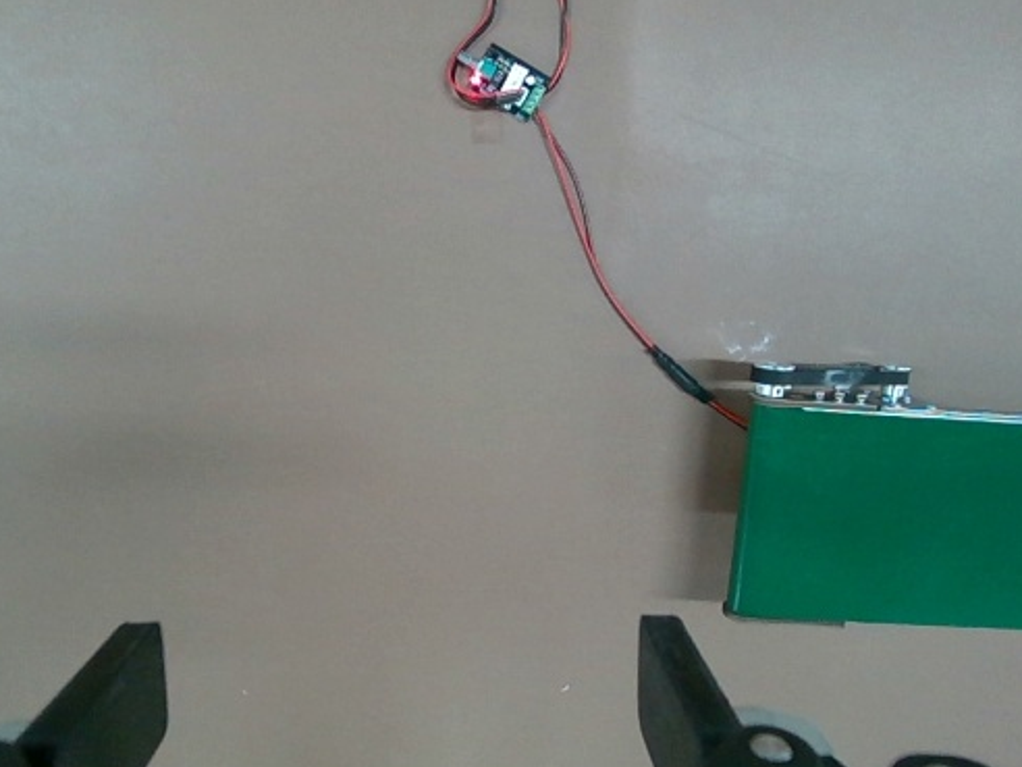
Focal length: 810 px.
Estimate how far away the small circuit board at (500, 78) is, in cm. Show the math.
True size: about 5.3 cm
Opposite edges: (474, 63), (541, 101)
Apparent size = sqrt((541 - 474)^2 + (101 - 63)^2) = 77 px
Depth = focal length * true size / apparent size = 810 * 5.3 / 77 = 55.8 cm
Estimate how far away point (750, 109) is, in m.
0.57
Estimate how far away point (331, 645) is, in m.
0.62
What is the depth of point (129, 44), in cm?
55.4
